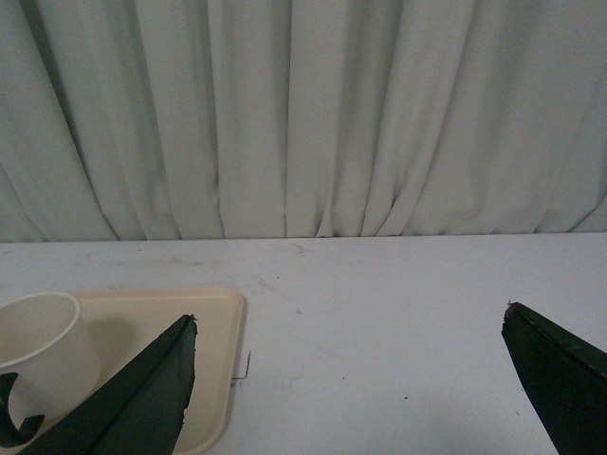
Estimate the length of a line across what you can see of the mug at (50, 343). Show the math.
Physical span ~ 11.8 cm
Edge pixels: (50, 293), (50, 419)
Span in pixels = 419 - 293 = 126 px
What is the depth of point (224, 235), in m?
0.624
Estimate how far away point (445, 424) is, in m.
0.347
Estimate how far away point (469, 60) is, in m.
0.468
